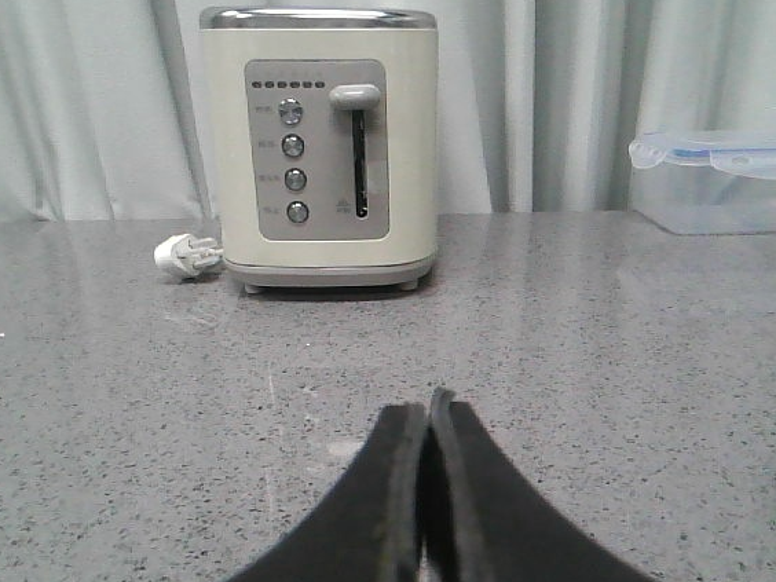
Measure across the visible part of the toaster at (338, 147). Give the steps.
Actual size ≈ 13.8 cm
Opposite edges: (215, 151), (435, 145)
Size in the image = √((435 - 215)² + (151 - 145)²) = 220 px
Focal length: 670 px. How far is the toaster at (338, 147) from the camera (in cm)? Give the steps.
Distance from the camera = focal length · actual size / size in the image = 670 · 13.8 / 220 = 42.0 cm
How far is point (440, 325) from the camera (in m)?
0.416
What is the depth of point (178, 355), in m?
0.379
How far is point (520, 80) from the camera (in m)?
0.658
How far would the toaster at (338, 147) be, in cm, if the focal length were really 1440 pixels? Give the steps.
Distance from the camera = focal length · actual size / size in the image = 1440 · 13.8 / 220 = 90.3 cm
